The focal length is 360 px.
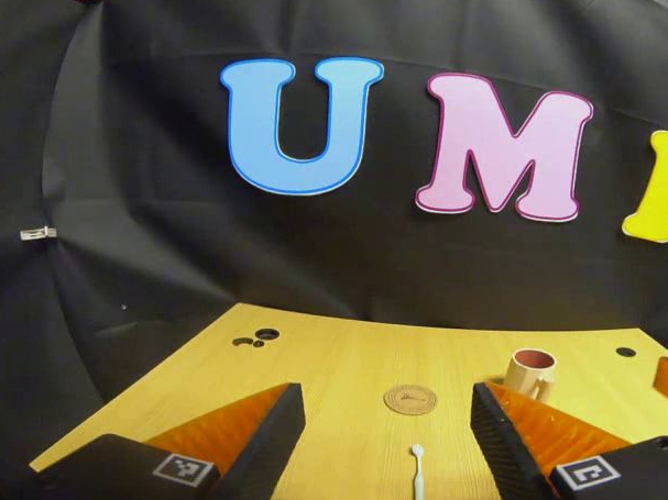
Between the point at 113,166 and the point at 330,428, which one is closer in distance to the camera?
the point at 330,428

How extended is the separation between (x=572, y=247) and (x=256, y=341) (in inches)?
28.51

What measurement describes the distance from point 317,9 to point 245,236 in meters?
0.597

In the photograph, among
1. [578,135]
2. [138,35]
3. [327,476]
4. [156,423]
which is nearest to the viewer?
[327,476]

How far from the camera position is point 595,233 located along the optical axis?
62.4 cm

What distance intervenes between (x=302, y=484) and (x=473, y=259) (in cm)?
58.7

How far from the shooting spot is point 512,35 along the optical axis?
1.759 feet

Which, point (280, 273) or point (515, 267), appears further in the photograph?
point (280, 273)

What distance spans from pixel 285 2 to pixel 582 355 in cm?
114.1

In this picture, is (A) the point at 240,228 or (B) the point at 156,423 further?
(A) the point at 240,228

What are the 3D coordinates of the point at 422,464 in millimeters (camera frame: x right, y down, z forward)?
(103, 332, 383)

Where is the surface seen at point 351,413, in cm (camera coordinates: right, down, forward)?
(1.8, 29.3, 50.1)

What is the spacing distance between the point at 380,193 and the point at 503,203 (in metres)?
0.254

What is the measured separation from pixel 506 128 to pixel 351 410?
65.4cm

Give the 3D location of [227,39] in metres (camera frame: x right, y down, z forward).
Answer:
(-0.263, -0.524, 0.632)

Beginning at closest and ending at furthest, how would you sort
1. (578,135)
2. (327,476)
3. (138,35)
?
(327,476) < (578,135) < (138,35)

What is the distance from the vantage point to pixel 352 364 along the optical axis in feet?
2.124

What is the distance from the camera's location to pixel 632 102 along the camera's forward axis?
0.500m

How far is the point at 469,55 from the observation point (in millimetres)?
572

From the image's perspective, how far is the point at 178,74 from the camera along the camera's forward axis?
2.178 ft

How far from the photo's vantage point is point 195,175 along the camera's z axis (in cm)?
73.4

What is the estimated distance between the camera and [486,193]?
643mm

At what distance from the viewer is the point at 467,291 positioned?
29.19 inches
